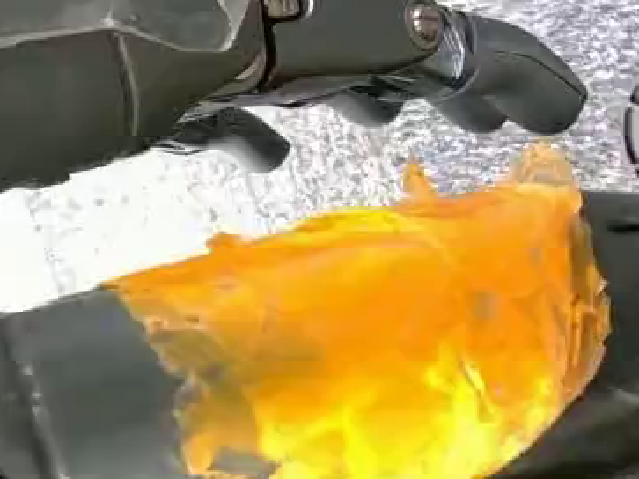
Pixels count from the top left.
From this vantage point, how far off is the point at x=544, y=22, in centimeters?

61.7

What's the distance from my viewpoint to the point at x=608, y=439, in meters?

0.070

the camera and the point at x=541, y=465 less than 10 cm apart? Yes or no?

Yes

